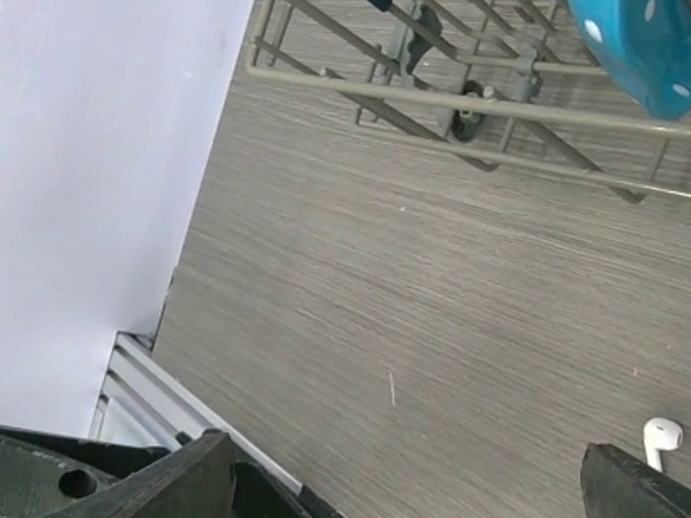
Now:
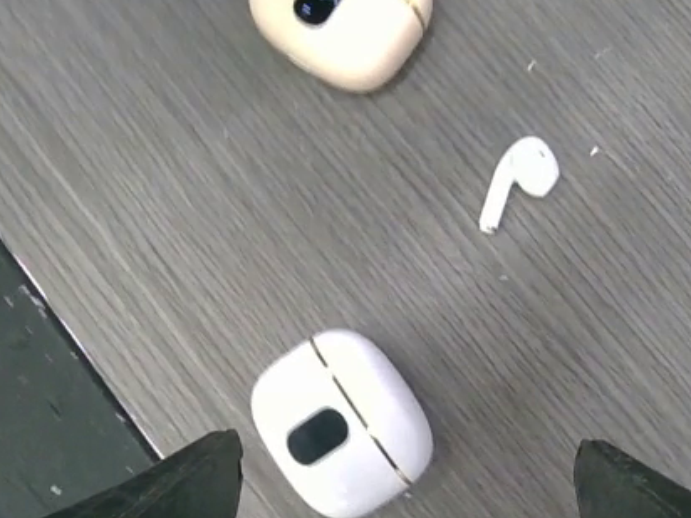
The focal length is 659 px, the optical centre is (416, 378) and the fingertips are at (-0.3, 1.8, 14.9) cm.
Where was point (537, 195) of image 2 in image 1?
[672, 449]
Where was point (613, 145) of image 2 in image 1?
out of view
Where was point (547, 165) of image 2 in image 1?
[667, 431]
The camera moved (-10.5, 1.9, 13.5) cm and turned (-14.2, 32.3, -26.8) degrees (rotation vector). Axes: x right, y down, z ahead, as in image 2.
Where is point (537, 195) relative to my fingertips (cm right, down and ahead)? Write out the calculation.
Same point in image 1: (672, 449)
Lens distortion: small
Without the rotation = (672, 449) rotated by (14.2, -32.3, 26.8) degrees = (279, 304)
Shift in x = 279 − 537 = -258 px
Pixels from centre = 279 − 416 = -137 px
Depth = (focal length × move right − pixels from centre × move ahead) / shift = (659 × (-10.5) − (-137) × 13.5) / (-258) = (-6919.5 − (-1849.5)) / (-258) = -5070 / (-258) = 19.7 cm
Right of the camera = (x − centre x) × depth / focal length = (537 − 416) × 19.7 / 659 = 3.6 cm
Down from the camera = (y − centre y) × depth / focal length = (195 − 378) × 19.7 / 659 = -5.5 cm
Offset = (right, down, depth) − fingertips = (3.6, -5.5, 19.7) − (-0.3, 1.8, 14.9) = (3.9, -7.3, 4.8) cm
Between the fingers? no
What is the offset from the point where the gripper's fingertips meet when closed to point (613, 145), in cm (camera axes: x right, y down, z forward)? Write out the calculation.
Same point in image 1: out of view, so can't triangulate
Depth ≈ 20.6 cm
Right of the camera = (x − centre x) × depth / focal length = (613 − 416) × 20.6 / 659 = 6.2 cm
Down from the camera = (y − centre y) × depth / focal length = (145 − 378) × 20.6 / 659 = -7.3 cm
Offset = (right, down, depth) − fingertips = (6.2, -7.3, 20.6) − (-0.3, 1.8, 14.9) = (6.5, -9.1, 5.7) cm
Between the fingers? no
